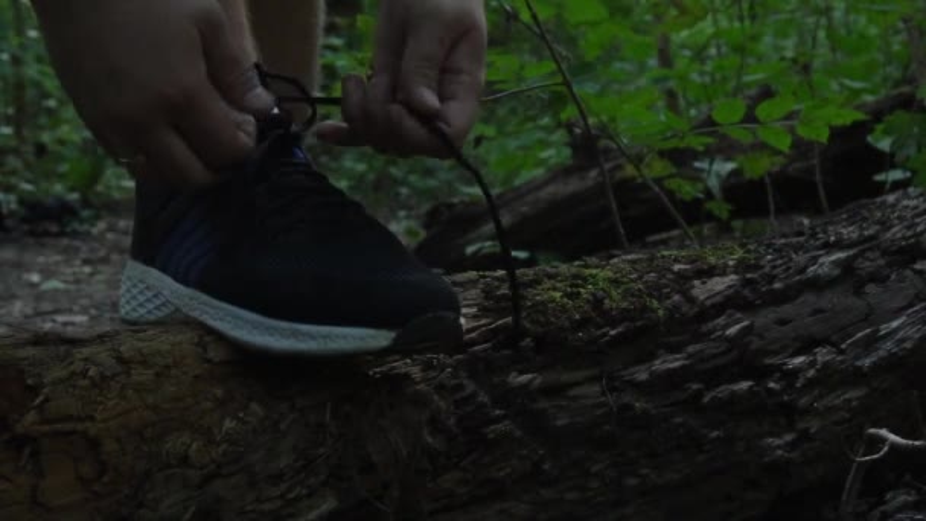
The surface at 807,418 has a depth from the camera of 1228 millimeters.
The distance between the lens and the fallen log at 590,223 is 2172 millimeters.
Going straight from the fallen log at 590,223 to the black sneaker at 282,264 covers 1115 millimeters.
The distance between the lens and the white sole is 1103 millimeters.
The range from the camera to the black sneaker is 1101 millimeters.
